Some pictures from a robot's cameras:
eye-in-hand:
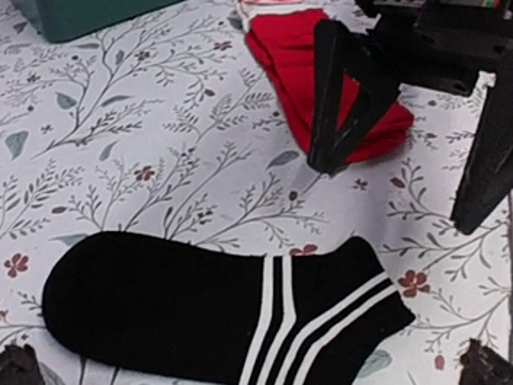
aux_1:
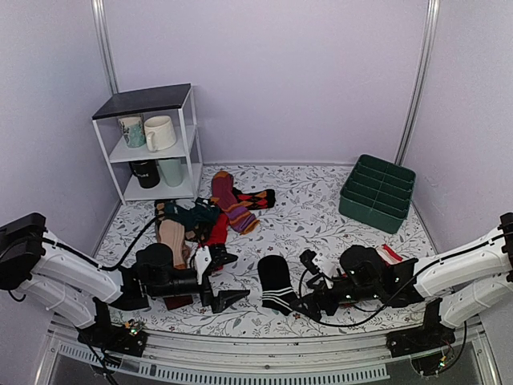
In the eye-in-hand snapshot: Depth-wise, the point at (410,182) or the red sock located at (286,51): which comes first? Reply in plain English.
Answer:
When the point at (410,182) and the red sock located at (286,51) are compared by distance to the camera, the closer is the point at (410,182).
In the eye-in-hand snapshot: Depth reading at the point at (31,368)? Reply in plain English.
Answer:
From the look of it, the point at (31,368) is 9.5 centimetres from the camera.
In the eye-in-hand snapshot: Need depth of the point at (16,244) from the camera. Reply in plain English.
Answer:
The distance between the camera and the point at (16,244) comes out to 28.0 centimetres.
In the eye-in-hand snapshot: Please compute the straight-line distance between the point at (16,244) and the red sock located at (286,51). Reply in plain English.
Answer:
The red sock located at (286,51) lies at a distance from the point at (16,244) of about 27.1 centimetres.
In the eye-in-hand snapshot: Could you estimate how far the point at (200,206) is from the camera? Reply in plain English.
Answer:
The camera is separated from the point at (200,206) by 30.5 centimetres.
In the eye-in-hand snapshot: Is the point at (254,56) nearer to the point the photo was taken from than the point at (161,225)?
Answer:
no
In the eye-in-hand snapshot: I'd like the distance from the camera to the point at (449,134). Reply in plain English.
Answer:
The point at (449,134) appears at a camera distance of 35.2 centimetres.
